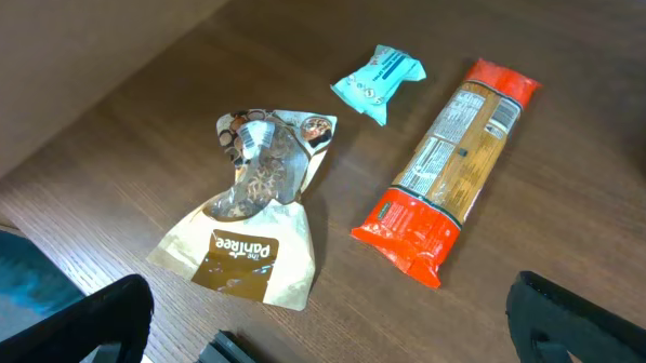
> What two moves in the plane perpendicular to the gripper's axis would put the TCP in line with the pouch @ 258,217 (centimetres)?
Left by 8.3 cm, down by 13.0 cm.
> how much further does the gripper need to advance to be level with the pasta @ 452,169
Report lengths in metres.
Roughly 0.271 m.
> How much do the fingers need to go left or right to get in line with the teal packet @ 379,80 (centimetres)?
Right by 4.8 cm.
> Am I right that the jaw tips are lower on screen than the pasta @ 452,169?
Yes.
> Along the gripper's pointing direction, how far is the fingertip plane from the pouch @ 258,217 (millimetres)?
Roughly 229 mm.
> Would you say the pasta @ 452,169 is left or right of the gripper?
Right.
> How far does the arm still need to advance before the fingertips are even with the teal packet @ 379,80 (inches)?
Roughly 14.3 in.
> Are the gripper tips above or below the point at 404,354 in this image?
Above.
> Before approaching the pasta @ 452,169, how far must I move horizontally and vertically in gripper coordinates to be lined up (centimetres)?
Right by 12.2 cm, down by 9.5 cm.
